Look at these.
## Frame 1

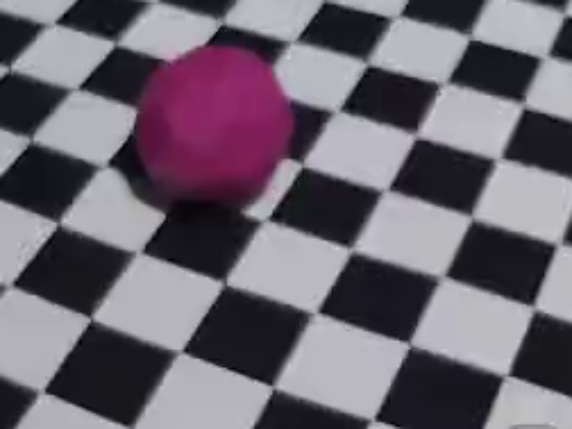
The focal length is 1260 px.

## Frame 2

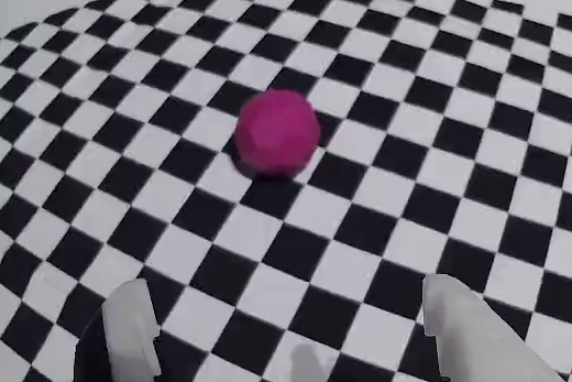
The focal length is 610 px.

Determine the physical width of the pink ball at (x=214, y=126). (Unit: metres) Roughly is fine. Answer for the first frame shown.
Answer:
0.03
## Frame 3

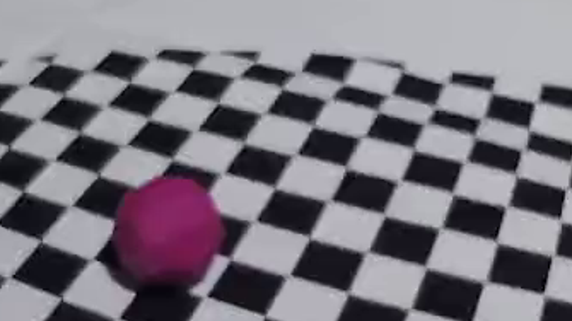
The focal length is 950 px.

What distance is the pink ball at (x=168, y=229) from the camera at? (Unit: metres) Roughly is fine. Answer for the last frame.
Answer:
0.27
